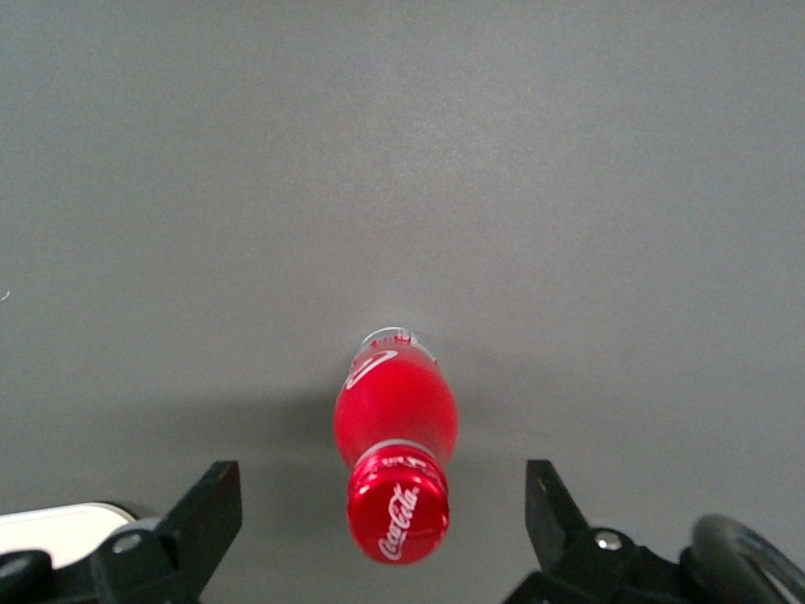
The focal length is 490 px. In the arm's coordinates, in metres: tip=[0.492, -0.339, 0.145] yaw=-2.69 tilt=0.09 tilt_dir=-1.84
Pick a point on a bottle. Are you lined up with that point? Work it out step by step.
Bottle: at (395, 424)
Going straight down, the gripper lands at: (377, 469)
Gap right in the picture ≈ 0.005 m
Gap up in the picture ≈ 0.015 m
Picture right, in the arm's axes = (cos(yaw), sin(yaw)) = (cos(-2.69), sin(-2.69)) = (-0.900, -0.436)
Picture up, in the arm's axes = (-sin(yaw), cos(yaw)) = (0.436, -0.900)
Move = gap right × picture right + gap up × picture up = 0.005 × (-0.900, -0.436) + 0.015 × (0.436, -0.900) = (0.002, -0.016) m
Target = tip + move = (0.492, -0.339) + (0.002, -0.016) = (0.494, -0.355) m
Length of the move = √(0.002² + (-0.016)²) = 0.016 m
Lined up (within 0.02 m)? 0.016 < 0.02, so yes
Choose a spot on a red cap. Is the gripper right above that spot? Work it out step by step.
Red cap: at (398, 512)
Going straight down, the gripper lands at: (377, 469)
Gap right in the picture ≈ 0.005 m
Gap up in the picture ≈ 0.005 m (measured in the arm's xy plane; from this camera angle, the point appears below the landing spot)
Picture right, in the arm's axes = (cos(yaw), sin(yaw)) = (cos(-2.69), sin(-2.69)) = (-0.900, -0.436)
Picture up, in the arm's axes = (-sin(yaw), cos(yaw)) = (0.436, -0.900)
Move = gap right × picture right + gap up × picture up = 0.005 × (-0.900, -0.436) + 0.005 × (0.436, -0.900) = (-0.002, -0.007) m
Target = tip + move = (0.492, -0.339) + (-0.002, -0.007) = (0.490, -0.346) m
Length of the move = √((-0.002)² + (-0.007)²) = 0.007 m
Lined up (within 0.02 m)? 0.007 < 0.02, so yes
